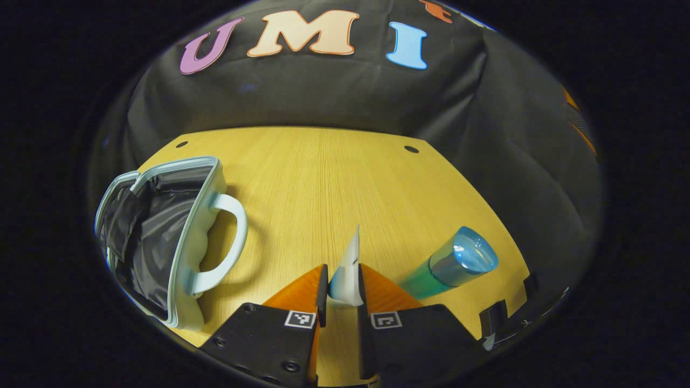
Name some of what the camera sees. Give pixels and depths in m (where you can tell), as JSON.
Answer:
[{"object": "bottle", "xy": [450, 264]}, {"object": "suitcase", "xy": [161, 237]}, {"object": "tube", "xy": [347, 267], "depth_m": 0.106}, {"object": "table", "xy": [334, 178], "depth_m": 0.351}]

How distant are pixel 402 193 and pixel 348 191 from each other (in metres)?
0.118

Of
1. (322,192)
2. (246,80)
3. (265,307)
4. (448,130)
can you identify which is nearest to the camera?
(265,307)

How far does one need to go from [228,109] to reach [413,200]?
695mm

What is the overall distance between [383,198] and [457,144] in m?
0.587

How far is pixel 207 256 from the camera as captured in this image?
6.60 inches

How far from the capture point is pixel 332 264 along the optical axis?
0.662ft

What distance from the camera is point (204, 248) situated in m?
0.159

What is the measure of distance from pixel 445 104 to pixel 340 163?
20.90 inches

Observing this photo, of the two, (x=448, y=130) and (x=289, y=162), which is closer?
(x=289, y=162)

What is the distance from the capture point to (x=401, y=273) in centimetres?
20.2

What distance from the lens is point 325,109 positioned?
0.523 m

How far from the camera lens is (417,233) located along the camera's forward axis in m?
0.268

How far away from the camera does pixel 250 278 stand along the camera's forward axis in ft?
0.537

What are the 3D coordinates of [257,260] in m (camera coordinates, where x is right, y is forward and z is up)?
(-0.110, 0.186, -0.091)

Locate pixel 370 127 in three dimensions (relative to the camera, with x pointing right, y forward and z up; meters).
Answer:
(0.096, 0.588, 0.292)

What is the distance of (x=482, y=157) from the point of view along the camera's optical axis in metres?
0.499

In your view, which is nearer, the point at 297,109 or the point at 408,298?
the point at 408,298
